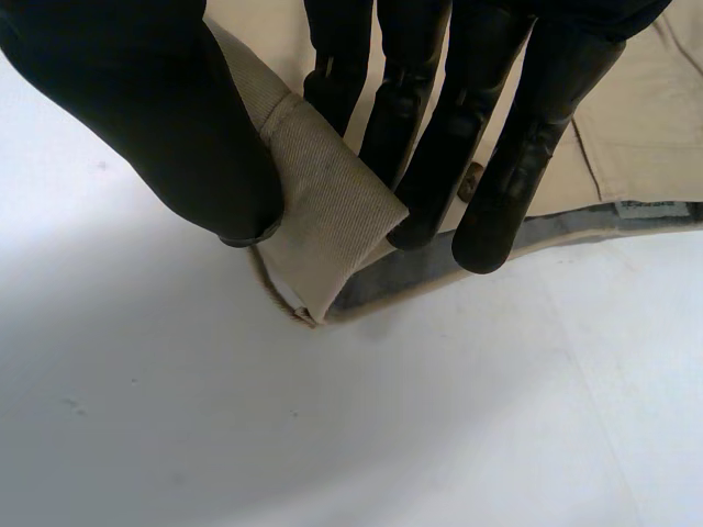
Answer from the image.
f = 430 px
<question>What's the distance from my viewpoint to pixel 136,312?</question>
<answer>0.145 m</answer>
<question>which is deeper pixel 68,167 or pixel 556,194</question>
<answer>pixel 556,194</answer>
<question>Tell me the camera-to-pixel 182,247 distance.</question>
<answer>0.156 m</answer>
